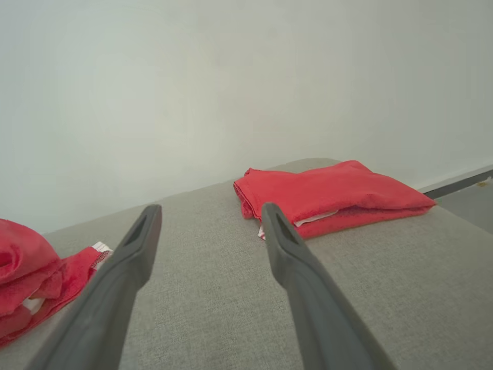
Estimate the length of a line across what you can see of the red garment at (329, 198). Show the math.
True size ≈ 22.1 cm
Edge pixels: (241, 205), (420, 192)
Size in the image = √((420 − 241)² + (205 − 192)²) = 179 px
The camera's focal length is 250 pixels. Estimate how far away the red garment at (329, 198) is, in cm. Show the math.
Depth = focal length × true size / size in the image = 250 × 22.1 / 179 = 30.9 cm
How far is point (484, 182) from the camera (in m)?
0.783
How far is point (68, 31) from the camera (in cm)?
47.8
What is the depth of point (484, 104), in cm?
68.2
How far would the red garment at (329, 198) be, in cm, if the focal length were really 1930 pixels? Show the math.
Depth = focal length × true size / size in the image = 1930 × 22.1 / 179 = 238.3 cm
